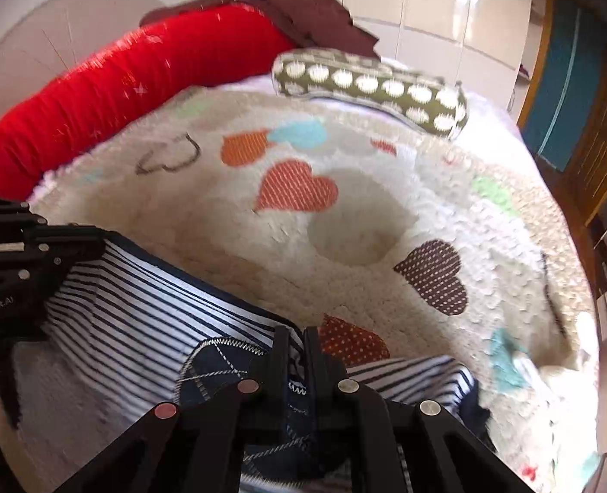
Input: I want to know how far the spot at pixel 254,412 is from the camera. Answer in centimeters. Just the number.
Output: 6.5
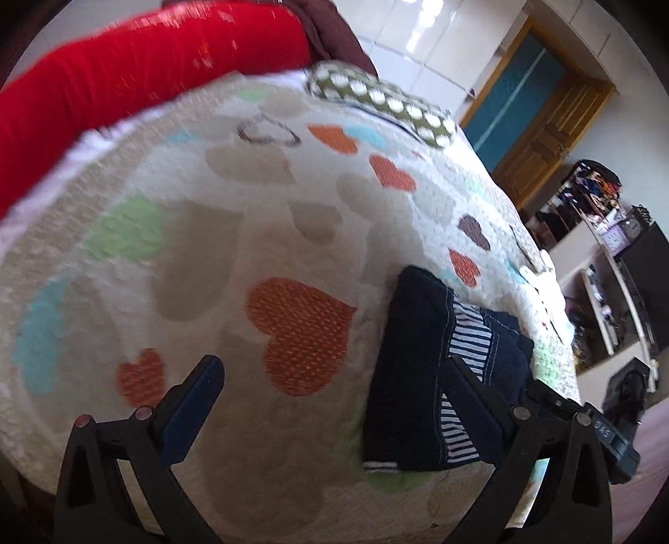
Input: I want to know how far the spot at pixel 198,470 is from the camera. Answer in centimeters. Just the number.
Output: 11.2
